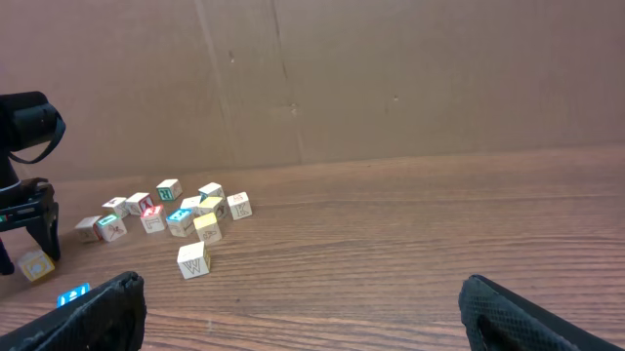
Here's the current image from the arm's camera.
(1) In image coordinates where y increases downward, which object has the smaller y value: the whitish wooden cube at x=193, y=257 or the pale picture cube at x=170, y=188?
Solution: The pale picture cube
(2) Were the photo printed and hung upside down on a wall, which of the whitish wooden cube at x=193, y=257 or the pale picture cube at x=170, y=188 would be seen nearer the floor?
Solution: The pale picture cube
(3) After a top-bottom mirror of this image, would the pale picture cube at x=170, y=188 sit in the left or right half?
Solution: Left
(4) If a grayscale depth render shows close things white and distant things black, which would be whiter, the pale picture cube at x=170, y=188 or the whitish wooden cube at x=193, y=257?
Solution: The whitish wooden cube
